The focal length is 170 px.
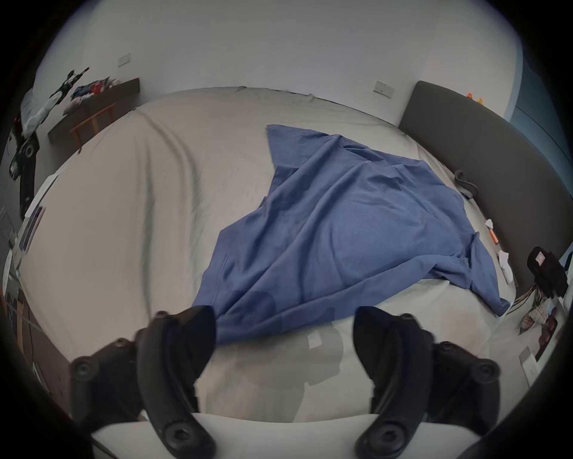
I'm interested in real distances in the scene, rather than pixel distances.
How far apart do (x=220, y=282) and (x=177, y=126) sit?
1.615ft

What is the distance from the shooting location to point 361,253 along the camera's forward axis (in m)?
0.195

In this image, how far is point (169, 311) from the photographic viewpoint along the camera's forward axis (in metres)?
0.123

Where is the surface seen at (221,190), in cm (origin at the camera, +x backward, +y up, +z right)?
(-23.1, 5.8, -9.4)

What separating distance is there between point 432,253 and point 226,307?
307 millimetres

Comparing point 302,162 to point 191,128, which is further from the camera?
point 191,128

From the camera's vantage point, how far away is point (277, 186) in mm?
246

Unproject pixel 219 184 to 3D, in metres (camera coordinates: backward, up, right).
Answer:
(-0.237, 0.068, -0.101)

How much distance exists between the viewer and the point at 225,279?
0.155m

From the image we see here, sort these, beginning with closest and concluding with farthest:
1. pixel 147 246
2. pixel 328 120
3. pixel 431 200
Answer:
pixel 147 246
pixel 431 200
pixel 328 120

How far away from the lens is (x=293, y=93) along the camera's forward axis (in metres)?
0.973

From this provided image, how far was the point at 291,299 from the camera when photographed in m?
0.151

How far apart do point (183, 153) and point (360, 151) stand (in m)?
0.417

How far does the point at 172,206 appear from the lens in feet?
0.648

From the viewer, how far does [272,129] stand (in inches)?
15.15

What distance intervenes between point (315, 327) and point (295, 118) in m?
0.606

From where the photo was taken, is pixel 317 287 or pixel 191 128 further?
pixel 191 128

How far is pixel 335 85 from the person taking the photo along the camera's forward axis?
0.920 metres

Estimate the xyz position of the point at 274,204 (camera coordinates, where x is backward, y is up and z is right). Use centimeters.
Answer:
(-21.3, 3.3, -1.5)

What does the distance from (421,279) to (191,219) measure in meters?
0.303

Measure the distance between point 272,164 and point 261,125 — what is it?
0.730 feet

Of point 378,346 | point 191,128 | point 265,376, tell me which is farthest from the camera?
point 191,128
